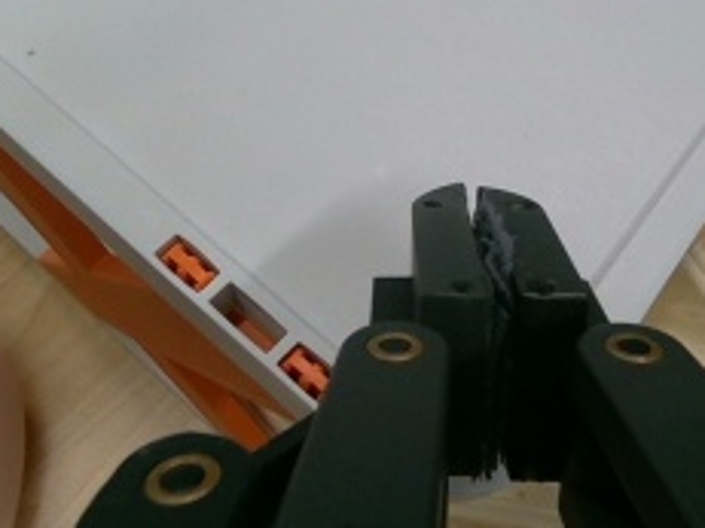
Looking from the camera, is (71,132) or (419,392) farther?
(71,132)

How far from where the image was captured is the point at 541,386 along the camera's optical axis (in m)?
0.080

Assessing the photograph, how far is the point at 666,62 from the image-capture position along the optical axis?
13.6 centimetres

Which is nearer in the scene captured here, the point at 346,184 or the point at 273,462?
the point at 273,462

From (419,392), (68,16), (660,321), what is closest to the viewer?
(419,392)

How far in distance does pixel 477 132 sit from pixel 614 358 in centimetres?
6.7

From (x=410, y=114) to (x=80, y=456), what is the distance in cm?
20.0

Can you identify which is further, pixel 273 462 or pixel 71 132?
pixel 71 132

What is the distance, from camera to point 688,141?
128mm

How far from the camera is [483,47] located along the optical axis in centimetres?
13.4

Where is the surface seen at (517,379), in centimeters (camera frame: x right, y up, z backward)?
(2.0, -1.4, -8.0)

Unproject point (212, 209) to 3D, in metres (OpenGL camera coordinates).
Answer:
(-0.023, 0.009, -0.114)

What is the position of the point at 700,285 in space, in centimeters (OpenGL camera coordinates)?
(16.7, -1.0, -30.5)

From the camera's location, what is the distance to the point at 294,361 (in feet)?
0.335

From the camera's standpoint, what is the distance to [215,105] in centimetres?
12.2

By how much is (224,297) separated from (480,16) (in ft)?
0.265

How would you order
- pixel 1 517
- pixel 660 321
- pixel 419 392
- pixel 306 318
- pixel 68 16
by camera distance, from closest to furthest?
1. pixel 419 392
2. pixel 306 318
3. pixel 68 16
4. pixel 1 517
5. pixel 660 321

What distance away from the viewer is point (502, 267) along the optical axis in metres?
0.085

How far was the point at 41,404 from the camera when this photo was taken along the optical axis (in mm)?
264

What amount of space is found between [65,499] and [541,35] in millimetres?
227

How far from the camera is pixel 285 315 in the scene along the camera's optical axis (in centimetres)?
10.4
